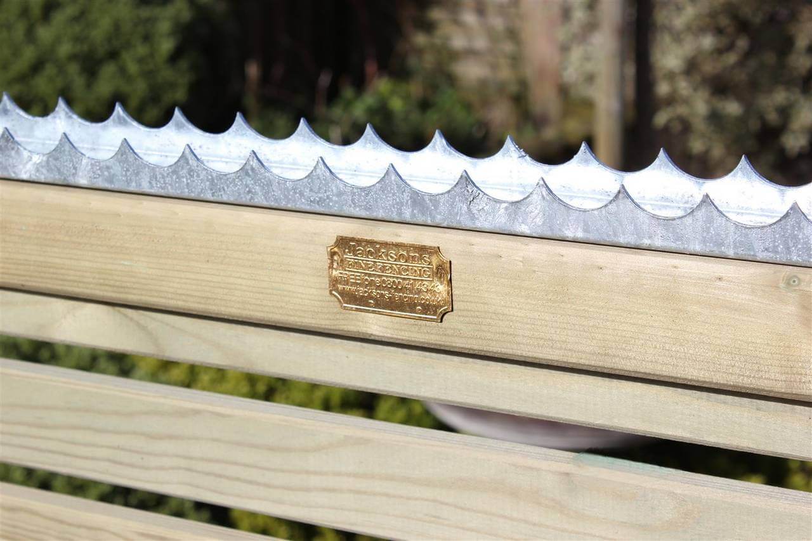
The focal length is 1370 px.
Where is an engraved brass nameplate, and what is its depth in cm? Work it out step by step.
Location: (391, 278)
Edge pixels: (329, 263), (451, 292)
Span in the image = sqrt((451 - 329)^2 + (292 - 263)^2) = 125 px
Actual span ≈ 5.0 cm
Distance from the camera = focal length * actual span / span in the image = 1370 * 5.0 / 125 = 54.8 cm
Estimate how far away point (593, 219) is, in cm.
50.9
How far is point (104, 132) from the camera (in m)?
0.609
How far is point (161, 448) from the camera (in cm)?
64.2
